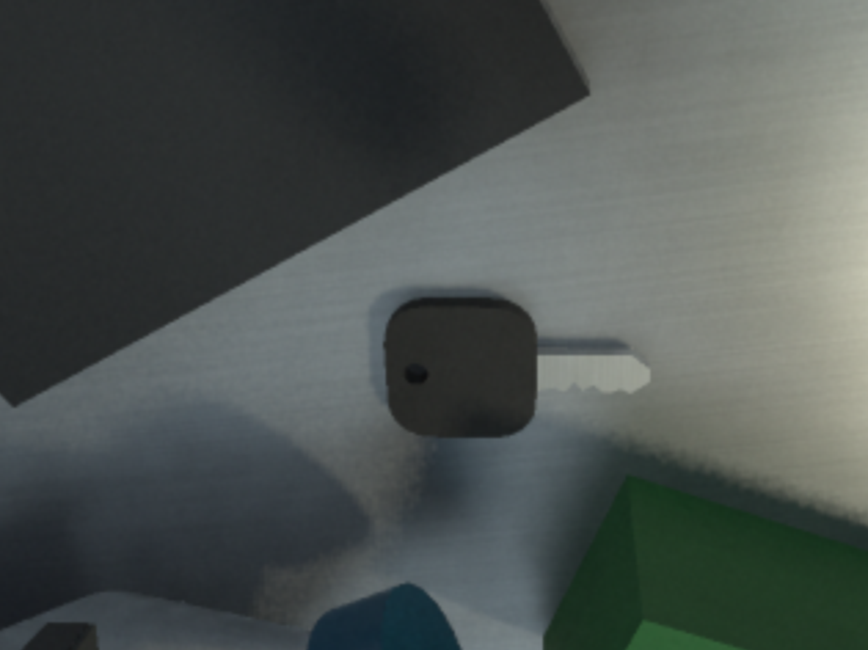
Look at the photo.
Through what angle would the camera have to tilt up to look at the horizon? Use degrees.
61 degrees
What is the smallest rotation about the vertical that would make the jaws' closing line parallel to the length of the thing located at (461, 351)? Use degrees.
0 degrees
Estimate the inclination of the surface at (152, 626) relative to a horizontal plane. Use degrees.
74 degrees
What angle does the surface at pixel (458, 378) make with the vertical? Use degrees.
90 degrees
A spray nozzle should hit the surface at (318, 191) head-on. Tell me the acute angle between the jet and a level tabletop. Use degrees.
90 degrees
